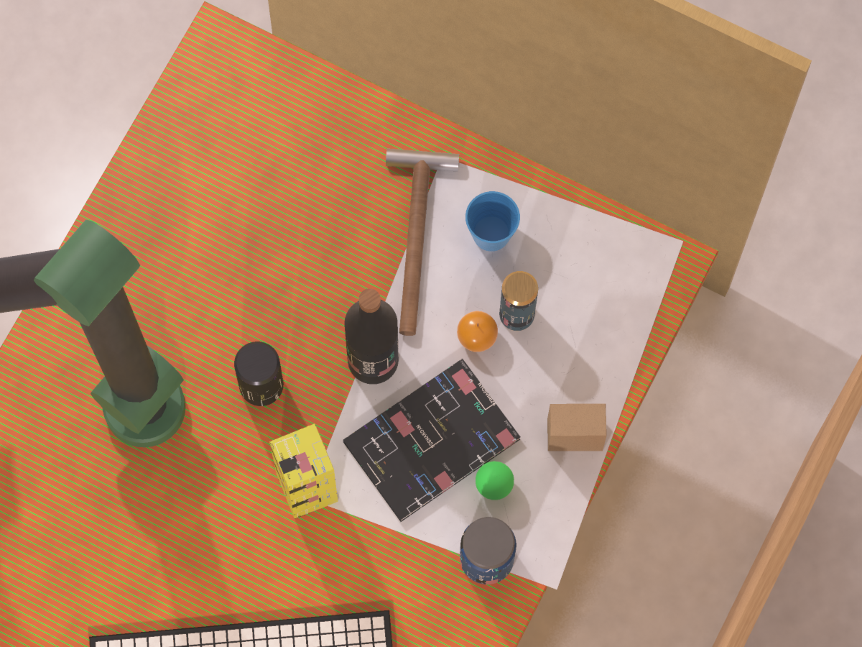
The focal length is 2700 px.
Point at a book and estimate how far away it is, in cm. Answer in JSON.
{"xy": [431, 440], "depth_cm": 396.9}
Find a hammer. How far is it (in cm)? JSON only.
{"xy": [416, 223], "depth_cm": 405.7}
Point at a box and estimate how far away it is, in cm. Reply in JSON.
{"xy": [576, 427], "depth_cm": 390.0}
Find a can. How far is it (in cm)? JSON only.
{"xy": [518, 300], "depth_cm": 390.8}
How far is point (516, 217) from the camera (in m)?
4.022
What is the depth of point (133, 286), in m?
4.053
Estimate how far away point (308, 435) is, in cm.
378.2
